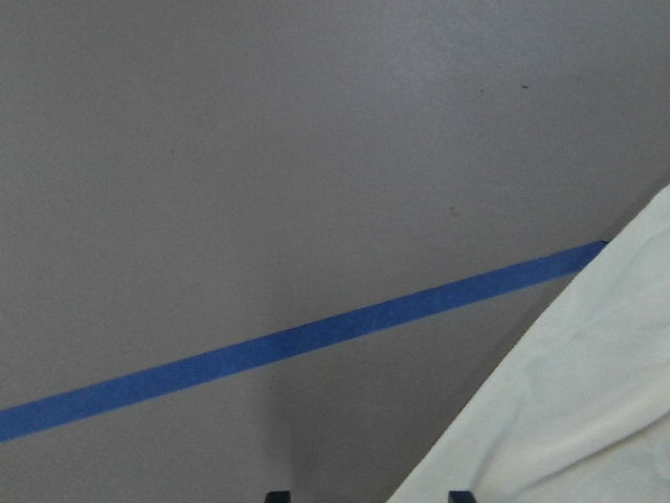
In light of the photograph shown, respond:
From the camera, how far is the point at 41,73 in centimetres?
19.3

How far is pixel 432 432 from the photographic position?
0.589ft

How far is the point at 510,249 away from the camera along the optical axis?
0.660 ft

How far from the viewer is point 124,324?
0.572ft

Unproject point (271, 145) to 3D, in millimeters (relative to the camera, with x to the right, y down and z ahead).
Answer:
(-26, -44, 199)

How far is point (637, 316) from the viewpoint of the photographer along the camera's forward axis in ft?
0.65

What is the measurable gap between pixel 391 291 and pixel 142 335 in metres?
0.09

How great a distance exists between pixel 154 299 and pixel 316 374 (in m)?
0.07

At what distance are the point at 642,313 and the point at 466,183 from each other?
89 millimetres

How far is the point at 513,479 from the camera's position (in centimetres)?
17.5

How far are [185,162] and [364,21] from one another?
0.10 metres

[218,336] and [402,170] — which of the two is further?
[402,170]

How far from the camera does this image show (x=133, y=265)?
18.0 centimetres

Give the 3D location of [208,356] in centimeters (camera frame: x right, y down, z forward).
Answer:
(-4.6, 3.7, 17.5)

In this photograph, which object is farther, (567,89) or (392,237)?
(567,89)

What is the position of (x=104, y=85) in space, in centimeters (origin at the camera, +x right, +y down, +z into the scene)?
(-9.3, -6.8, 19.6)

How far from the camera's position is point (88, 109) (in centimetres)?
19.2

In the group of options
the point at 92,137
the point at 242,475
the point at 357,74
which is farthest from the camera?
the point at 357,74

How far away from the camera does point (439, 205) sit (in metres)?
0.20

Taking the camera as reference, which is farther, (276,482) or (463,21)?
(463,21)

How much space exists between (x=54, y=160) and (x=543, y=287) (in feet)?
0.65

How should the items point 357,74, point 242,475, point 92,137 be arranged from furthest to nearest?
point 357,74, point 92,137, point 242,475
